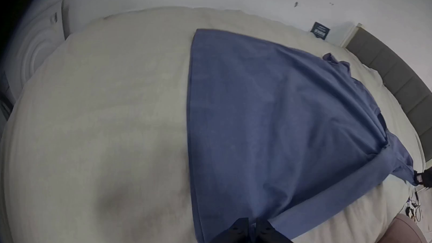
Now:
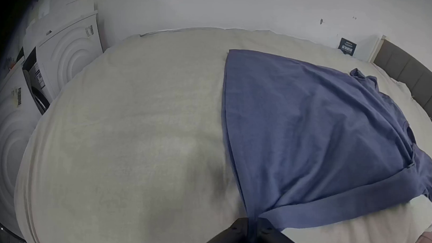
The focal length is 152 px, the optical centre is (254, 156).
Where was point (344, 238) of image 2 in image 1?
[325, 228]
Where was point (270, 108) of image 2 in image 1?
[241, 92]
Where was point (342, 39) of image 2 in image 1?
[316, 23]
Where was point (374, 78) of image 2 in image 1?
[347, 64]
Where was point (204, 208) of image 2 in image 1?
[177, 211]
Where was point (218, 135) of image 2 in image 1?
[185, 125]
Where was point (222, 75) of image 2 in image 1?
[188, 57]
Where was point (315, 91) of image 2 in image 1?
[289, 75]
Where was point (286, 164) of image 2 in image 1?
[261, 154]
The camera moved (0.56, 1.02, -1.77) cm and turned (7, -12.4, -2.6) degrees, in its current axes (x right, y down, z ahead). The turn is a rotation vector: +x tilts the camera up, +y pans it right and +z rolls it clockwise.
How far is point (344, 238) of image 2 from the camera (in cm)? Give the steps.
In image 1: (325, 228)
Lens distortion: too large to triangulate
Depth ~ 14.6 cm
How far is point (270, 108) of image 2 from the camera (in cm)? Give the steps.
In image 1: (241, 92)
Lens distortion: small
Corrected for the turn = (241, 92) rotated by (-7, 12.4, 2.6) degrees = (276, 113)
Shift in x = 276 - 270 = 6 px, too small to triangulate
Depth ~ 23.6 cm
